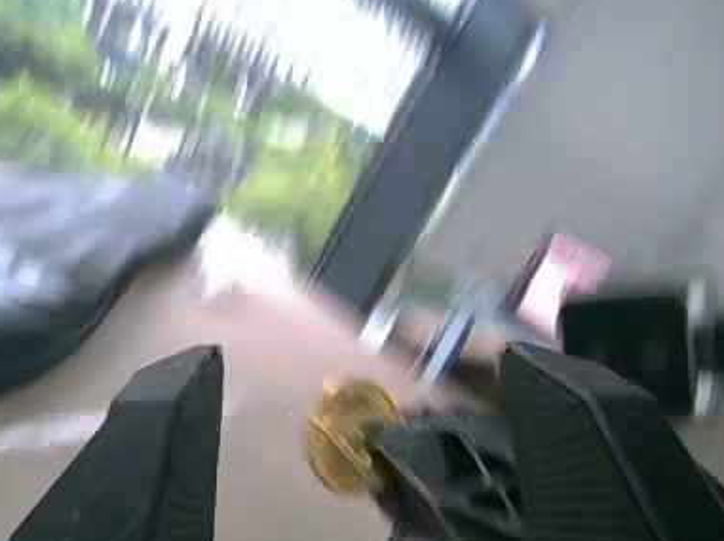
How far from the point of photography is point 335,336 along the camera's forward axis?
33.15 inches

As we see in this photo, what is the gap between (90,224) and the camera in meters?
0.58

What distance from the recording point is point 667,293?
0.707 ft

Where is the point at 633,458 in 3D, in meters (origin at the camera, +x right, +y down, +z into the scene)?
(0.025, 0.017, 0.070)

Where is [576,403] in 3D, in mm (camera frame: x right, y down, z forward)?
(22, 14, 79)

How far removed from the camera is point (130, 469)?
66 millimetres

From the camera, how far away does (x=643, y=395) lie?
8.0cm

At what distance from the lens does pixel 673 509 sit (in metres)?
0.07

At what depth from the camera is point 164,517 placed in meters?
0.06

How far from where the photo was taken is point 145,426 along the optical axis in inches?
2.83

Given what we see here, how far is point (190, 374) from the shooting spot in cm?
8.3

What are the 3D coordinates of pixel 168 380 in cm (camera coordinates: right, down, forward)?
(-2.2, 1.3, 8.3)
